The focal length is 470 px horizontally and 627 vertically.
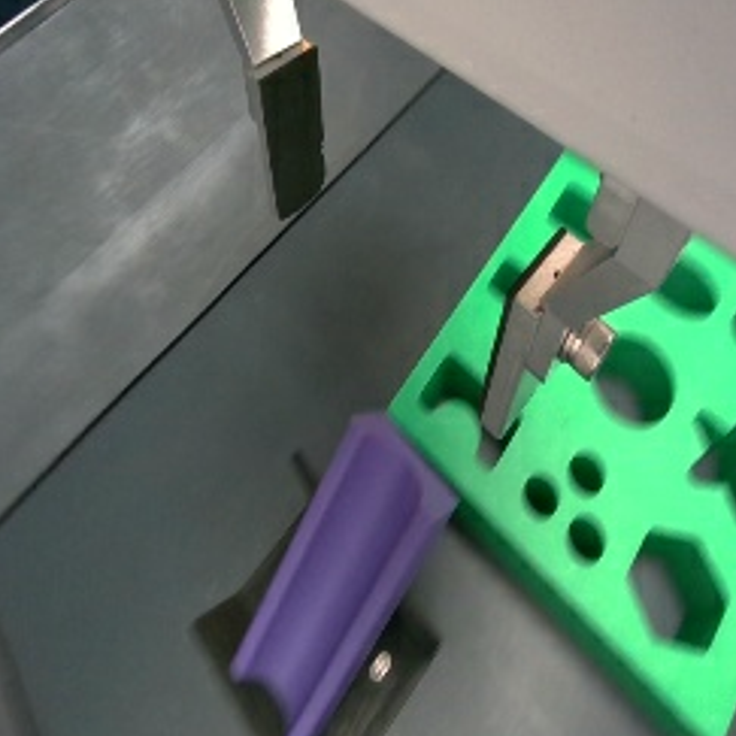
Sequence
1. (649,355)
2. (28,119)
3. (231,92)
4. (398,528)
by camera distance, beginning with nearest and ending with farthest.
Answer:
1. (398,528)
2. (649,355)
3. (28,119)
4. (231,92)

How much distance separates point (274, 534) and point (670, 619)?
275 mm

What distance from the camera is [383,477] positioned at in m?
0.26

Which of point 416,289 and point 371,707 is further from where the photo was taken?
point 416,289

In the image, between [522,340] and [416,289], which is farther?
[416,289]

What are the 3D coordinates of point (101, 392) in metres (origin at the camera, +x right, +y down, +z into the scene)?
(-0.222, 0.015, 0.391)

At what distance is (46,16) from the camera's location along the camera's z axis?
36.2 centimetres

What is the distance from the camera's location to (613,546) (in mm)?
281

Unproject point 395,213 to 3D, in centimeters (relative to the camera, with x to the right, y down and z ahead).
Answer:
(2.6, -10.9, 44.7)

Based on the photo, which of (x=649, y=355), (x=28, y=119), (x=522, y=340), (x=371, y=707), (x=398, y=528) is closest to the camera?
(x=522, y=340)

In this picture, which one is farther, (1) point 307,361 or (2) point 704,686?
(1) point 307,361

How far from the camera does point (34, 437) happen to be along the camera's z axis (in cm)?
37.4

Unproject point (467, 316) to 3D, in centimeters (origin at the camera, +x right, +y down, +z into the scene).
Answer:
(7.3, -2.8, 34.6)

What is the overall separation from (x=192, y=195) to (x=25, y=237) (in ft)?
0.42

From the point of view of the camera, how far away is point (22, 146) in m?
0.36

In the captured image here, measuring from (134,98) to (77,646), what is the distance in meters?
0.32

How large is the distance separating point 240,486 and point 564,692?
9.89 inches

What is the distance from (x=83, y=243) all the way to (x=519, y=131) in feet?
1.33

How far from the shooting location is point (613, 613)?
0.27 m

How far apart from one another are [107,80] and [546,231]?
0.36 metres

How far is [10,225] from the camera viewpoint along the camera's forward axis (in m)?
0.36

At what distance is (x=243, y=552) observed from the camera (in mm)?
349

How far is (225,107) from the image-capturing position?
1.361 ft
